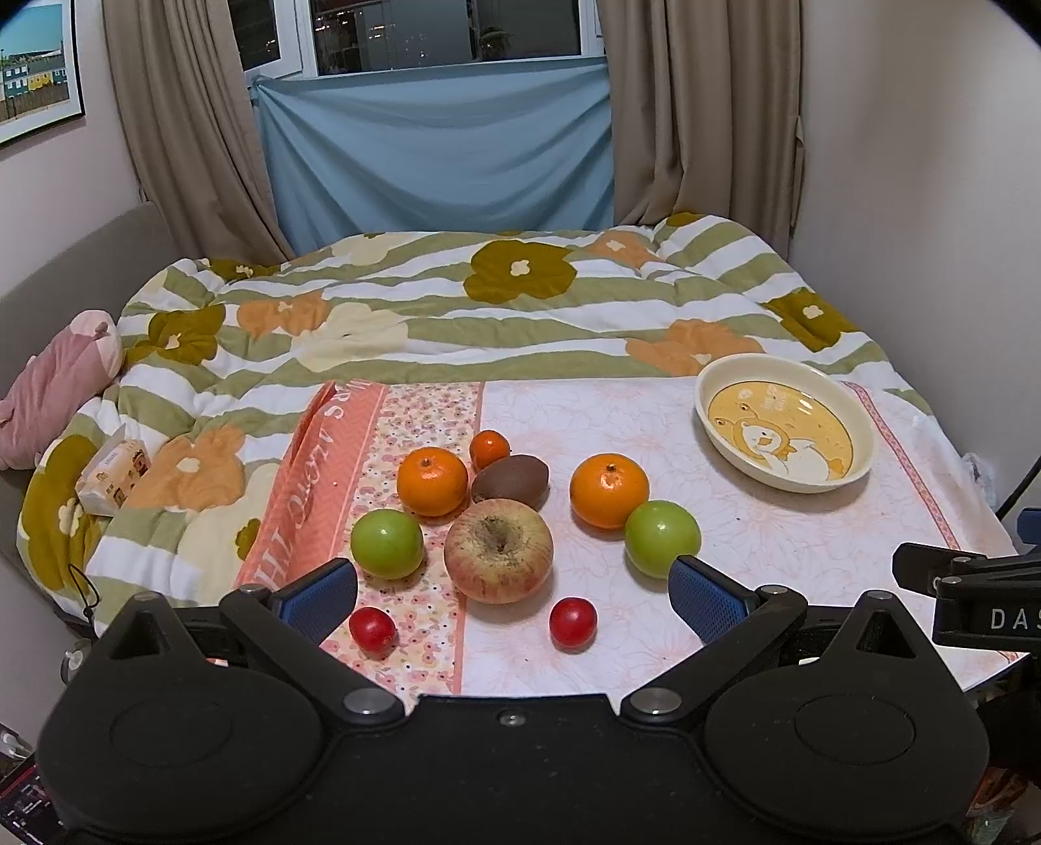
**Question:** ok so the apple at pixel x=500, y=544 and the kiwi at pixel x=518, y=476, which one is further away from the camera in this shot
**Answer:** kiwi

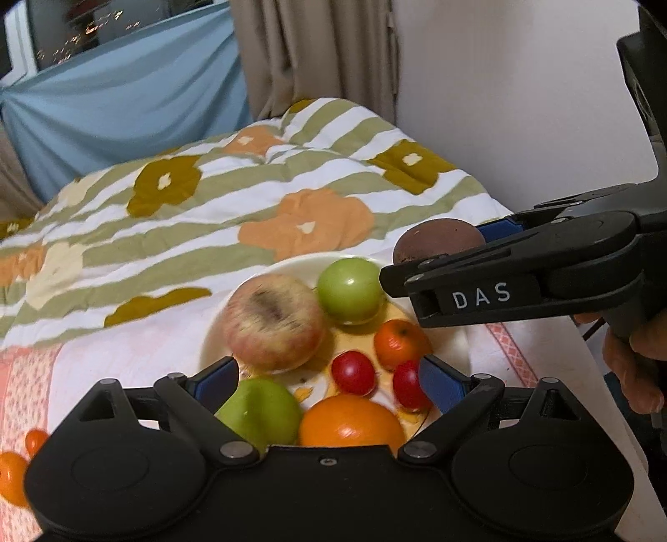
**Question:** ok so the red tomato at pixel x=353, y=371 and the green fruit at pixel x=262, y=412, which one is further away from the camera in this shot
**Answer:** red tomato

